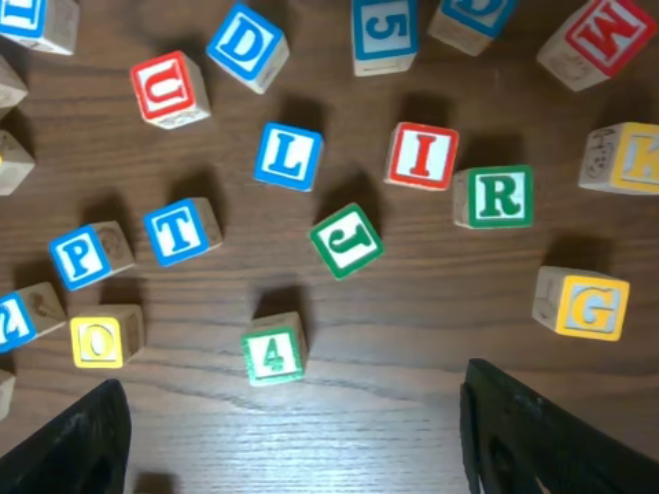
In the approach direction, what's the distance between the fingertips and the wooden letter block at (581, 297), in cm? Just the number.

11.5

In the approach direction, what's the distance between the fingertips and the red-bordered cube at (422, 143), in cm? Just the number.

14.8

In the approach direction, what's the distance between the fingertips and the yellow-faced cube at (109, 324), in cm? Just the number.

13.7

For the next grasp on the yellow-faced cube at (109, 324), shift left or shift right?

left

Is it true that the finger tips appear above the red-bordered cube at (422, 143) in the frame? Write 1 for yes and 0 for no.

0

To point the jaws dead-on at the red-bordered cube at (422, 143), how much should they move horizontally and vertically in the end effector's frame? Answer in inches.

right 2.7; up 1.0

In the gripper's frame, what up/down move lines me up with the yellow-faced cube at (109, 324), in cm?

down 7.4

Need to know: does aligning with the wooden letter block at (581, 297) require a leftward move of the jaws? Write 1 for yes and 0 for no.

0

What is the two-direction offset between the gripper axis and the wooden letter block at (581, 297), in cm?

right 14.5; down 4.2

